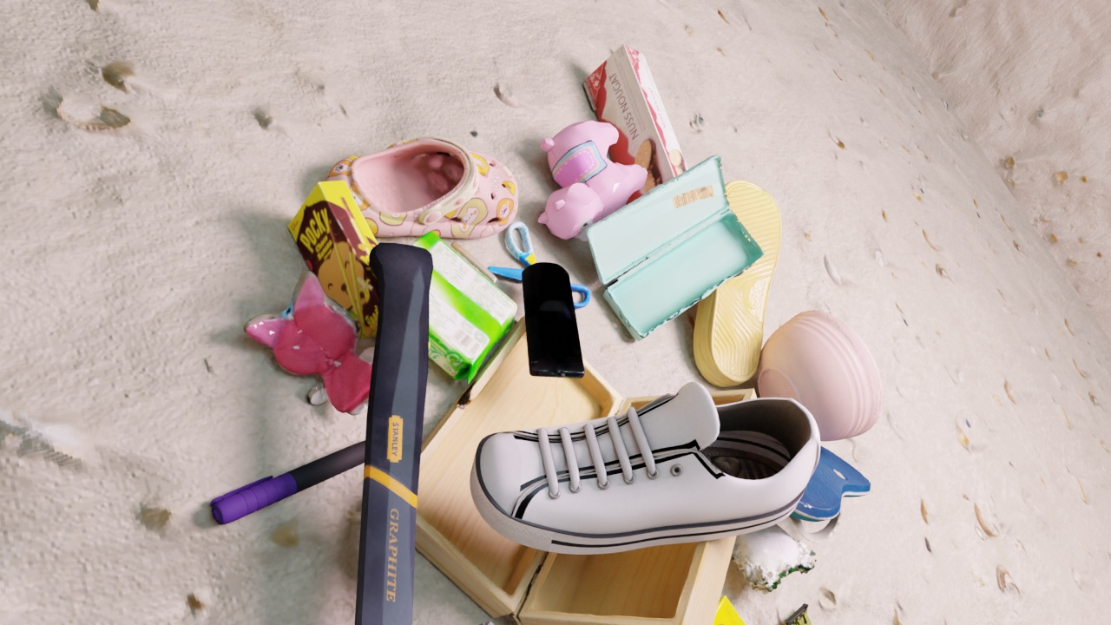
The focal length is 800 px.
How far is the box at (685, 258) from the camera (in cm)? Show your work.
Edges: (603, 296), (738, 218)
True size across the line of sight ~ 16.5 cm
Size in pixels = sqrt((738 - 603)**2 + (296 - 218)**2) = 156 px
Distance = focal length * true size / size in pixels = 800 * 16.5 / 156 = 84.6 cm
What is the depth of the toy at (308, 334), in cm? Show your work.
Edges: (265, 314), (354, 414)
True size across the line of sight ~ 9.6 cm
Size in pixels = sqrt((354 - 265)**2 + (414 - 314)**2) = 134 px
Distance = focal length * true size / size in pixels = 800 * 9.6 / 134 = 57.3 cm
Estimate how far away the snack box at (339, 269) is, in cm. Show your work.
Edges: (309, 194), (378, 325)
True size across the line of sight ~ 11.2 cm
Size in pixels = sqrt((378 - 309)**2 + (325 - 194)**2) = 148 px
Distance = focal length * true size / size in pixels = 800 * 11.2 / 148 = 60.5 cm
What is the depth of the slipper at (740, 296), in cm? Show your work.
Edges: (754, 183), (718, 386)
True size across the line of sight ~ 24.2 cm
Size in pixels = sqrt((754 - 718)**2 + (386 - 183)**2) = 206 px
Distance = focal length * true size / size in pixels = 800 * 24.2 / 206 = 94.0 cm
